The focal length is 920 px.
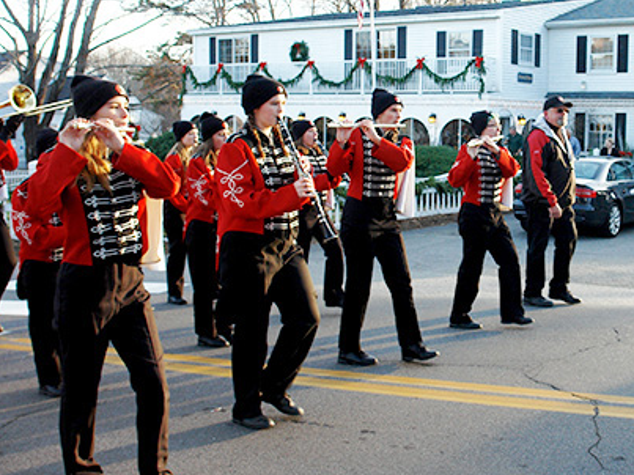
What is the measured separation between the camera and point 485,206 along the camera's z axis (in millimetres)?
8827

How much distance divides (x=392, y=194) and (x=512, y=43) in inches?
1025

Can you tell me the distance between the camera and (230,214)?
5.78 m

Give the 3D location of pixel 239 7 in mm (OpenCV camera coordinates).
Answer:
(-4309, -12976, 51937)

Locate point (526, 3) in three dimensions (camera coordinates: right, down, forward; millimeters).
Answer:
(7932, -8883, 34086)

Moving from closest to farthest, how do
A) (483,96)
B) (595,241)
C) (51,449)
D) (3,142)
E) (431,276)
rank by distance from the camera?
(51,449), (3,142), (431,276), (595,241), (483,96)

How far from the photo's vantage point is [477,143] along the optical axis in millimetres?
8709

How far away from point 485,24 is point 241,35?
12445 millimetres

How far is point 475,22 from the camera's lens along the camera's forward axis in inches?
1262

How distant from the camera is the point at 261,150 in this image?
571 centimetres

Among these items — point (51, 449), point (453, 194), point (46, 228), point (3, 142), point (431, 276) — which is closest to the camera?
point (51, 449)

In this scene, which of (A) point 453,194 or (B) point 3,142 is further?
(A) point 453,194

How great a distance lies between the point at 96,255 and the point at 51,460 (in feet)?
4.90

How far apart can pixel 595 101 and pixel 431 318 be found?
24475 millimetres

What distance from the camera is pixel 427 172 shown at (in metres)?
27.1

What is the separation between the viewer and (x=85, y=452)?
186 inches

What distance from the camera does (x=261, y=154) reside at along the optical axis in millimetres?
5710

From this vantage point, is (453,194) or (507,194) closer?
(507,194)

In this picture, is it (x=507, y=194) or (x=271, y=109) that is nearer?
(x=271, y=109)

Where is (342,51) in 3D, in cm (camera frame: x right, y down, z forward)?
(101, -743, 3642)

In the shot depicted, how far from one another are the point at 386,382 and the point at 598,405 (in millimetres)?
1591

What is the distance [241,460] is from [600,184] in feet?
46.1

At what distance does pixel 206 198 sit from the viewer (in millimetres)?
8510
